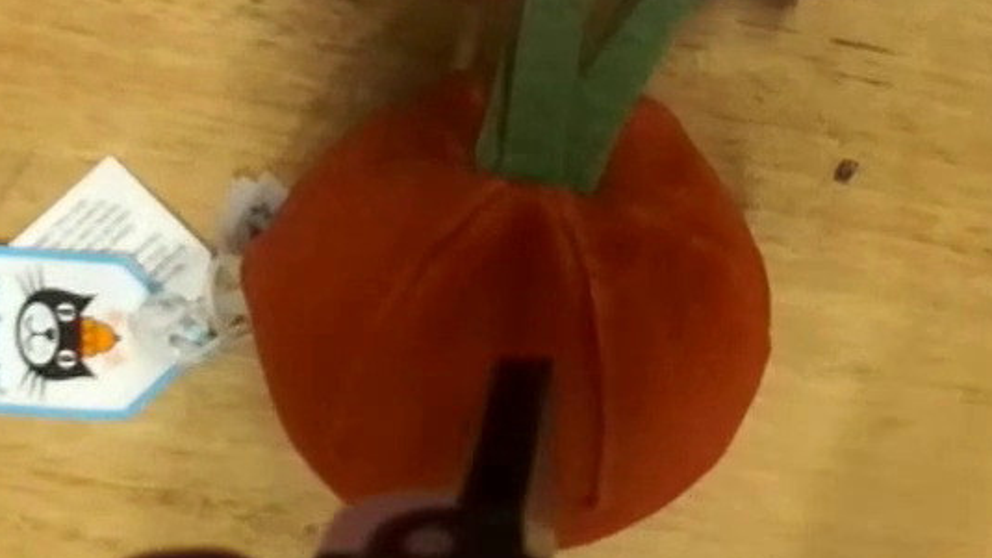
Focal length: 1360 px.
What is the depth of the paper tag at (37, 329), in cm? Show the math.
Actual size ≈ 3.2 cm
Opposite edges: (32, 413), (43, 250)
Size in the image = √((43 − 32)² + (413 − 250)²) = 163 px
Distance from the camera = focal length × actual size ÷ size in the image = 1360 × 3.2 ÷ 163 = 26.7 cm
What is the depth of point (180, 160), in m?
0.249
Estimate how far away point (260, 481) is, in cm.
26.6
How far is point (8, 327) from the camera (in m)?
0.252
